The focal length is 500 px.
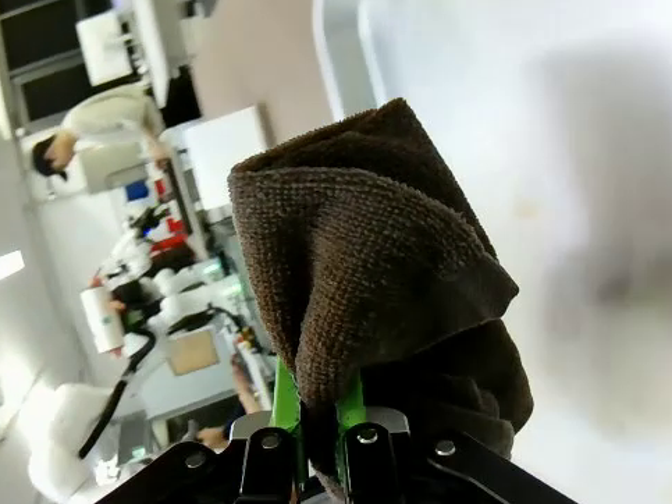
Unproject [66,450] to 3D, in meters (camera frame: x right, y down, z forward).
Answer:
(-0.510, 0.389, 0.827)

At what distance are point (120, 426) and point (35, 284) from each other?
6.228 feet

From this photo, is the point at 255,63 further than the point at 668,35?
Yes

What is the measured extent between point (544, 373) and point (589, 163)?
116 millimetres

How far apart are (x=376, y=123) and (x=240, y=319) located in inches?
93.56

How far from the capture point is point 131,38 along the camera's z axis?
405.4 cm

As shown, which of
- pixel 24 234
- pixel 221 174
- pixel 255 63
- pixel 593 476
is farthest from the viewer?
pixel 24 234

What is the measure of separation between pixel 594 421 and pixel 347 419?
0.166m

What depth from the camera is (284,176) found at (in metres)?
0.117

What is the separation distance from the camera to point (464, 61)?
22.7cm

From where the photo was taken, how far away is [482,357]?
5.77 inches

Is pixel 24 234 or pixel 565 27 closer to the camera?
pixel 565 27

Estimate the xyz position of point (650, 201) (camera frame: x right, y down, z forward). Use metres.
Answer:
(0.112, -0.017, 0.156)

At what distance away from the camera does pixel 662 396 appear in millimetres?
169

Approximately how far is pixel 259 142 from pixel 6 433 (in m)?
3.320

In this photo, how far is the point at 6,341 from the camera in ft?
10.836

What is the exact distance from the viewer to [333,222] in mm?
116

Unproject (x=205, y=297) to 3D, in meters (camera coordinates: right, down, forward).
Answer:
(-0.602, 0.213, 2.290)

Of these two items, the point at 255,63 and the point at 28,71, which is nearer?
the point at 255,63

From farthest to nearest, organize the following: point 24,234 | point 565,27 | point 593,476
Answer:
point 24,234 → point 593,476 → point 565,27

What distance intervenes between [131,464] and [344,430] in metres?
5.721

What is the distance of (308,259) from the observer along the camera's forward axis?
12.2 centimetres

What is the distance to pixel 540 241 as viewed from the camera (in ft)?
0.720
